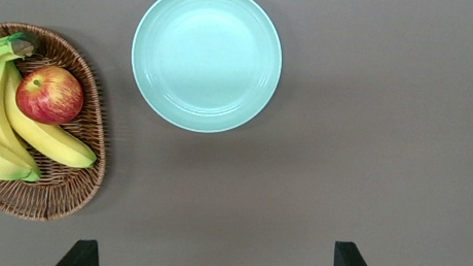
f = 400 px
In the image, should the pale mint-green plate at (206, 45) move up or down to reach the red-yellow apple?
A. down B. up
A. down

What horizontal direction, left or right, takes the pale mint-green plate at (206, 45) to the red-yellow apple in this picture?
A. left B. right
A. left

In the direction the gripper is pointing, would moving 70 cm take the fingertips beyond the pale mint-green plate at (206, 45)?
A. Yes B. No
A. Yes

